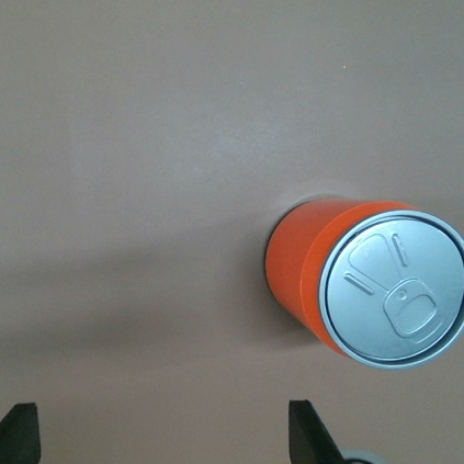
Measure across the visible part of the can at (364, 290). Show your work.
Physical size ≈ 16.7 cm
Endpoints: (337, 351), (403, 203)
Size in pixels = √((403 − 337)² + (351 − 203)²) = 162 px
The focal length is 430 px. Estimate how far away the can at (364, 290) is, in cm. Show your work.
Depth = focal length × physical size / size in pixels = 430 × 16.7 / 162 = 44.3 cm
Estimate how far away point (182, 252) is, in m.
0.617
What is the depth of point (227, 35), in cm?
57.3
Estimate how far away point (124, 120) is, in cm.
58.3
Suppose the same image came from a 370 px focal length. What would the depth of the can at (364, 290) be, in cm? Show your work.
Depth = focal length × physical size / size in pixels = 370 × 16.7 / 162 = 38.1 cm
